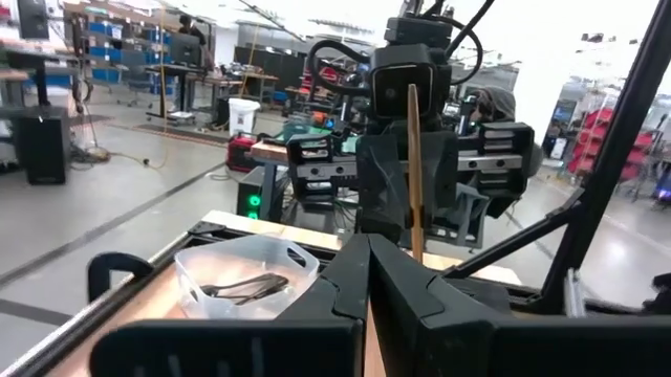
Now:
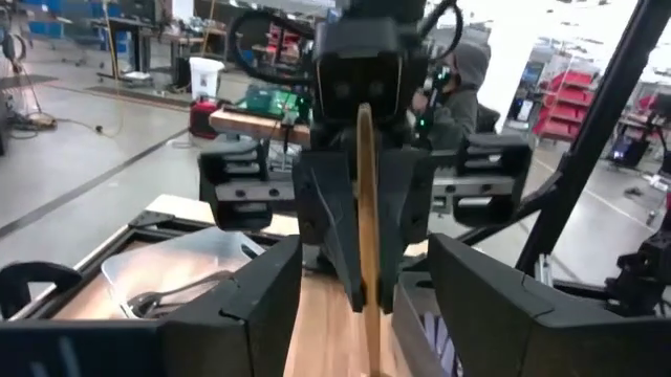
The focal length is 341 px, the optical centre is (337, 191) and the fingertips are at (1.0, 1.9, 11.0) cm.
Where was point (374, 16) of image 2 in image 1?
[412, 43]
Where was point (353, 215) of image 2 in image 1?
[402, 175]
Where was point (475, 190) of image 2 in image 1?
[492, 165]
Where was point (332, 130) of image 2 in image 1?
[383, 124]
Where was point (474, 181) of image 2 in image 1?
[491, 158]
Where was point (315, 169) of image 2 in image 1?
[372, 146]
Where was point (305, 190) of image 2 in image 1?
[365, 162]
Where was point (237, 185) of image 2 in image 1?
[312, 165]
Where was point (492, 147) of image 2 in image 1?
[503, 130]
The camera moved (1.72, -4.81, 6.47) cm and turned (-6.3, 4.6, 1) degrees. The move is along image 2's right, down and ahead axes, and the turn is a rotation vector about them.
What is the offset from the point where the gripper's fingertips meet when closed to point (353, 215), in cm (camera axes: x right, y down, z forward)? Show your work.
Match in image 1: (402, 175)
Lens distortion: small
With the camera's turn undone = (402, 175) rotated by (6.3, -4.6, -1) degrees = (374, 137)
Shift in y = 137 − 215 = -78 px
Pixels from centre = 137 − 191 = -54 px
Depth = (focal length × move down − pixels from centre × move ahead) / shift = (341 × (-4.81) − (-54) × 6.47) / (-78) = (-1640.21 − (-349.38)) / (-78) = -1290.83 / (-78) = 16.5 cm
Right of the camera = (x − centre x) × depth / focal length = (353 − 337) × 16.5 / 341 = 0.8 cm
Down from the camera = (y − centre y) × depth / focal length = (215 − 191) × 16.5 / 341 = 1.2 cm
From the fingertips = (right, down, depth) − fingertips = (0.8, 1.2, 16.5) − (1.0, 1.9, 11.0) = (-0.2, -0.7, 5.5) cm
Between the fingers? no
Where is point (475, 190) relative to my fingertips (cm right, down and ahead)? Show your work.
Match in image 1: (492, 165)
Lens distortion: small
With the camera's turn undone = (492, 165) rotated by (6.3, -4.6, -1) degrees = (461, 126)
Shift in y = 126 − 190 = -64 px
Pixels from centre = 126 − 191 = -65 px
Depth = (focal length × move down − pixels from centre × move ahead) / shift = (341 × (-4.81) − (-65) × 6.47) / (-64) = (-1640.21 − (-420.55)) / (-64) = -1219.66 / (-64) = 19.1 cm
Right of the camera = (x − centre x) × depth / focal length = (475 − 337) × 19.1 / 341 = 7.7 cm
Down from the camera = (y − centre y) × depth / focal length = (190 − 191) × 19.1 / 341 = -0.1 cm
From the fingertips = (right, down, depth) − fingertips = (7.7, -0.1, 19.1) − (1.0, 1.9, 11.0) = (6.7, -2.0, 8.1) cm
Between the fingers? no
